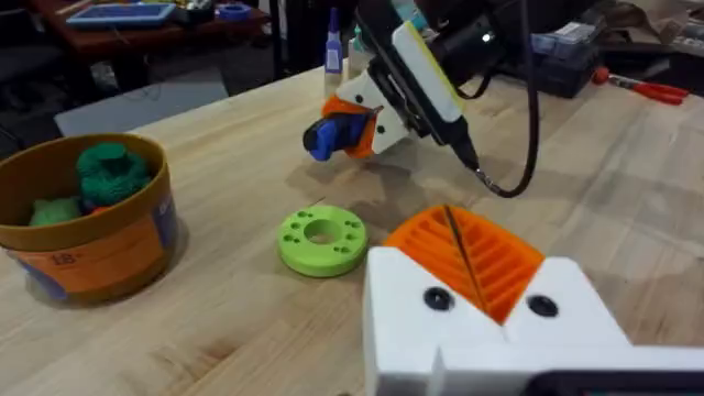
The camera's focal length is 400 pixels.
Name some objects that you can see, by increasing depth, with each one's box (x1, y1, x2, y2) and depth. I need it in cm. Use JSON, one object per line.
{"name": "brown plastic bucket", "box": [0, 134, 177, 304], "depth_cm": 31.5}
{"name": "light green toy", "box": [30, 197, 81, 226], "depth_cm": 33.6}
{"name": "dark green toy", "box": [77, 142, 151, 207], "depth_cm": 34.7}
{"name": "green round disc", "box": [277, 206, 367, 277], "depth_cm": 41.1}
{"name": "red handled pliers", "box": [592, 67, 690, 106], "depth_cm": 74.6}

